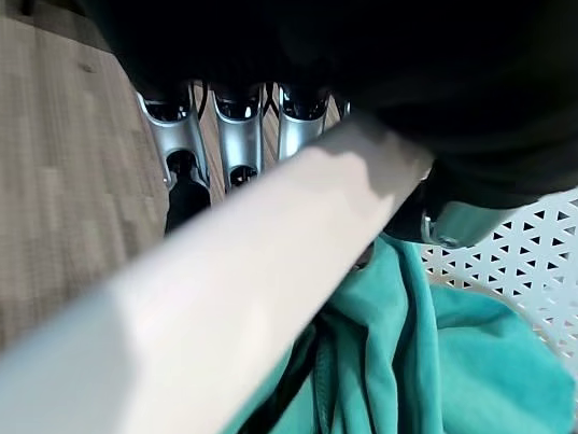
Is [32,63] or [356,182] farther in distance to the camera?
[32,63]

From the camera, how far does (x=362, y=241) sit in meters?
0.080

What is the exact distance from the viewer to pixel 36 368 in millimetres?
53

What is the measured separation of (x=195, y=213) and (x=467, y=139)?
0.084m

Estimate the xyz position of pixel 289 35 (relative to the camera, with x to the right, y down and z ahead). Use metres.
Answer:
(0.000, -0.034, 0.065)

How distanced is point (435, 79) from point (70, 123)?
2.961 ft

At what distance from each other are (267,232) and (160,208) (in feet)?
2.607

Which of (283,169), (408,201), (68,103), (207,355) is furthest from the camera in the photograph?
(68,103)

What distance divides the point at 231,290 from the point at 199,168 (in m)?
0.076

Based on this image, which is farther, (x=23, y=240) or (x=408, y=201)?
(x=23, y=240)

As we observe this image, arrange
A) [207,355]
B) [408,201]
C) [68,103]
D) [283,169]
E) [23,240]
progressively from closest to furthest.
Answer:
[207,355], [283,169], [408,201], [23,240], [68,103]

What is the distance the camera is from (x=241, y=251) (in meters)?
0.066

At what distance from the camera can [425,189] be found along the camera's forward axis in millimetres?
104

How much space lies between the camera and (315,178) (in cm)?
7.8

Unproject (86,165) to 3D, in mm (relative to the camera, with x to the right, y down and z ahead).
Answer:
(-448, -114, 744)

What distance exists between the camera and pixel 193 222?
0.071 metres

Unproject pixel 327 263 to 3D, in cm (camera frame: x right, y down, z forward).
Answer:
(0.9, 1.0, 7.4)

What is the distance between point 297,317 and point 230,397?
19 mm

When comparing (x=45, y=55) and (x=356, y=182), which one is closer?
(x=356, y=182)

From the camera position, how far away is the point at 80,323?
0.056 metres

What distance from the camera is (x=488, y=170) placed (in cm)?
8.1

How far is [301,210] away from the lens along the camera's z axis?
7.4cm

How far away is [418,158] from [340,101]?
0.027m
